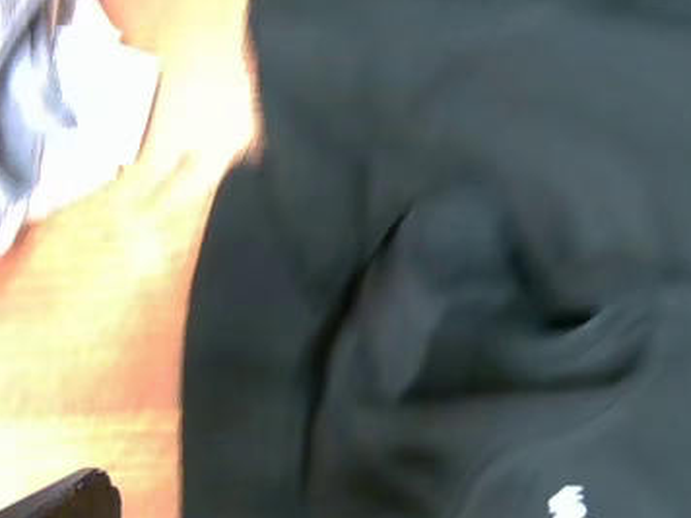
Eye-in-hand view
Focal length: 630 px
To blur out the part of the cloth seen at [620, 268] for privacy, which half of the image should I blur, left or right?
right
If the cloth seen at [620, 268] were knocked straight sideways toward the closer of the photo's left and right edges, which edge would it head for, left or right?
right
